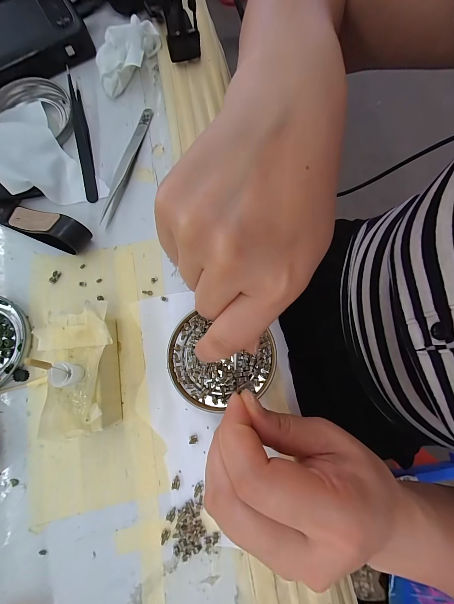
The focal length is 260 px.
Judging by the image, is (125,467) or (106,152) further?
(106,152)

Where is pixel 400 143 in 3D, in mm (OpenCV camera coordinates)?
(233, -212, 353)

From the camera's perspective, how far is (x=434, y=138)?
0.339 meters

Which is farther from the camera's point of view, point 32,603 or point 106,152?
point 106,152

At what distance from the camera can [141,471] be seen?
18.7 centimetres

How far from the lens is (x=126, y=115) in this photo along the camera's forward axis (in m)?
0.250

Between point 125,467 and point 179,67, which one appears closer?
point 125,467

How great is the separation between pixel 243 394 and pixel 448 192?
0.187 metres

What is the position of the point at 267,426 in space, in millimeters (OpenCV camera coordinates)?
(20, 62, 129)

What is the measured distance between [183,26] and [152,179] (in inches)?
5.44

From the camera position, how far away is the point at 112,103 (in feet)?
0.824

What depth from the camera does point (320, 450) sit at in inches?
5.39

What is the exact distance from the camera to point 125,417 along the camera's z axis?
19.6 centimetres

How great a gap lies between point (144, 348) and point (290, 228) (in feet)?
0.503

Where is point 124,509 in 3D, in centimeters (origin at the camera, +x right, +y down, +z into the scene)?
(-7.3, 14.8, 18.2)

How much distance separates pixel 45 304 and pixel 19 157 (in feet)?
0.421

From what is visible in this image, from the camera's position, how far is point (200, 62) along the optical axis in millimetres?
255

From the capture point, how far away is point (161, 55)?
26.1cm

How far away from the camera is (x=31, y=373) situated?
0.201 meters

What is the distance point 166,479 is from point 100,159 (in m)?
0.276

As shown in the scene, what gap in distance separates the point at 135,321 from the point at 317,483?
16.2cm
